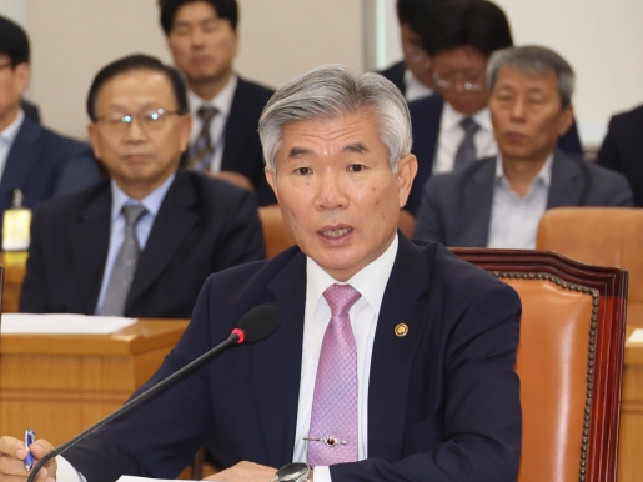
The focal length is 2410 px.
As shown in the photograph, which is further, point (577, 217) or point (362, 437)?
point (577, 217)

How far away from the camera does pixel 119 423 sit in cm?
380

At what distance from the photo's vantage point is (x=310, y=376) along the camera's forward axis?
3763 mm

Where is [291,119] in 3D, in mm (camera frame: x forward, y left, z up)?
(3671, 46, 185)

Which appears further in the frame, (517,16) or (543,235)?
(517,16)

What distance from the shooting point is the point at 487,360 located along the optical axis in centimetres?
356

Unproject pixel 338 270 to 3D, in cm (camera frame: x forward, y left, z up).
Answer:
(384, -3, -5)

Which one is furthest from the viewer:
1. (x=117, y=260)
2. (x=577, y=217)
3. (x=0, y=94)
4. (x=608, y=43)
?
(x=608, y=43)

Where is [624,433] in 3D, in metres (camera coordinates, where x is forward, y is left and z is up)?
(4.77, -0.60, -0.38)

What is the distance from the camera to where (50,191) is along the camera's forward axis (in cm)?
897

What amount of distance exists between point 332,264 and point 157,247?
128 inches

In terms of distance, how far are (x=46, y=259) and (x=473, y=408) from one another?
3814mm

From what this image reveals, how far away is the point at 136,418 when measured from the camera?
3.81 metres

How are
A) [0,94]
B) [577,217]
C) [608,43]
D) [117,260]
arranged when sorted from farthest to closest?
[608,43]
[0,94]
[117,260]
[577,217]

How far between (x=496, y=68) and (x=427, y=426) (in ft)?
15.3

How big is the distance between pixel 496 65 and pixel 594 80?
347cm

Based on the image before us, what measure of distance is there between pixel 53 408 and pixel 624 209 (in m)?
1.45

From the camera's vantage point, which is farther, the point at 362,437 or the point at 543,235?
the point at 543,235

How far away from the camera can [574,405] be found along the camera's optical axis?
144 inches

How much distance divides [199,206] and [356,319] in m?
3.33

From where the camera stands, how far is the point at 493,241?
7.91 meters

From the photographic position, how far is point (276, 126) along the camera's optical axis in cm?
373

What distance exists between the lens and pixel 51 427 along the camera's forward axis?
18.0ft
